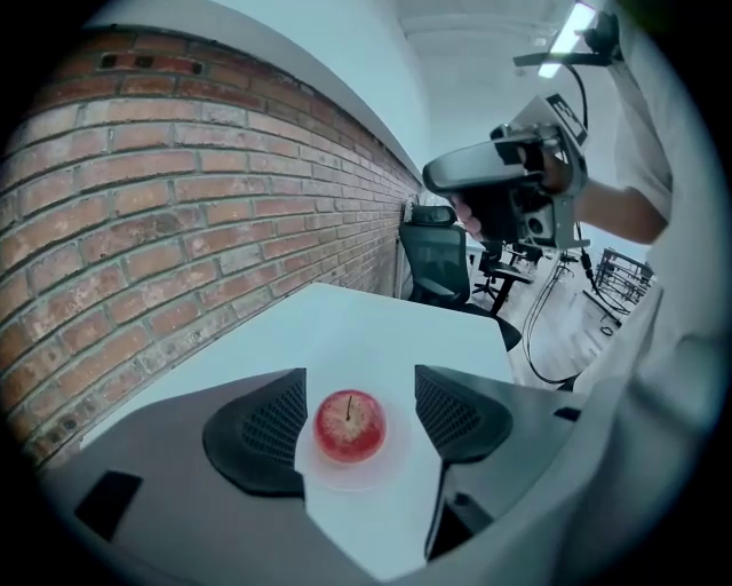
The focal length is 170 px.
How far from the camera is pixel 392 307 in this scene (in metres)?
0.462

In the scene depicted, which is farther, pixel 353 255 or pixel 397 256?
pixel 397 256

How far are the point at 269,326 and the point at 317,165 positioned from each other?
539mm

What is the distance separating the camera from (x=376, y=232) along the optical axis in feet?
3.547

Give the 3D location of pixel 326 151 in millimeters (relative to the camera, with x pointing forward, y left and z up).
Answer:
(521, 140, 509)

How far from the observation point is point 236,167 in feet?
0.923

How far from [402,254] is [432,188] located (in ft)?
5.161

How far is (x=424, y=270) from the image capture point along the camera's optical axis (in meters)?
1.030

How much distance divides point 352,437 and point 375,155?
3.918ft

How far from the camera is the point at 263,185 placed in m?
0.359

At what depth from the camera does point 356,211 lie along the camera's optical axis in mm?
802

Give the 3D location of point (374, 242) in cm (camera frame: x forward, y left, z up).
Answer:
(107.5, -6.2, 31.1)

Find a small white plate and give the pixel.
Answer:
[388, 466]

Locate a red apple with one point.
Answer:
(351, 425)

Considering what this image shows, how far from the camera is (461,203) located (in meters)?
0.136

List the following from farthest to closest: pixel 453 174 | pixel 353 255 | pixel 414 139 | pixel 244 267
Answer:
pixel 414 139, pixel 353 255, pixel 244 267, pixel 453 174

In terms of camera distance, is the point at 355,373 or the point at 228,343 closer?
the point at 355,373

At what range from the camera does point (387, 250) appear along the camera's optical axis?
1.347m

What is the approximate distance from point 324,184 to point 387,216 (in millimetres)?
746
